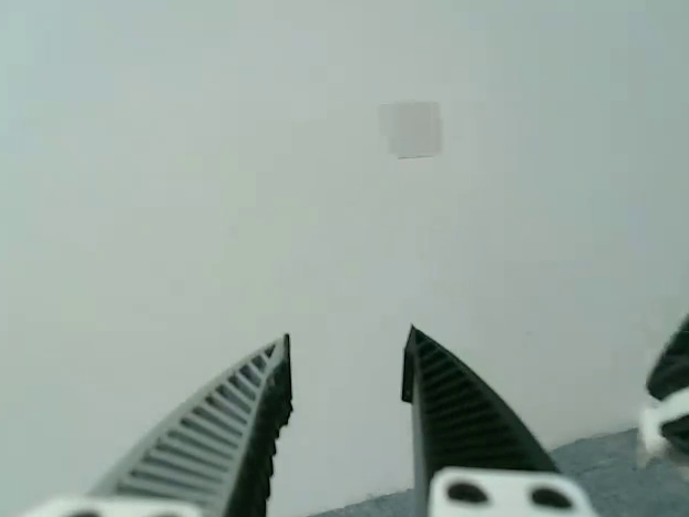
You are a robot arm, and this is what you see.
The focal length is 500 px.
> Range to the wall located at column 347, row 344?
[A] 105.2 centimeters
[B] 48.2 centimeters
B
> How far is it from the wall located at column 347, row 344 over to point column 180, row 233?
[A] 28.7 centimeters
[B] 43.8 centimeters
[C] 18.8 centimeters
C
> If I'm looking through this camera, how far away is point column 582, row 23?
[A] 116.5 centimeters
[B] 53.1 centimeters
B
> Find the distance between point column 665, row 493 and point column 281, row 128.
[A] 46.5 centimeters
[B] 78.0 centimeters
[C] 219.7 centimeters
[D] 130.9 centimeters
A
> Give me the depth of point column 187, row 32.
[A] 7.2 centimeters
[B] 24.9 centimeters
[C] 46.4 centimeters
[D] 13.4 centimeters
C
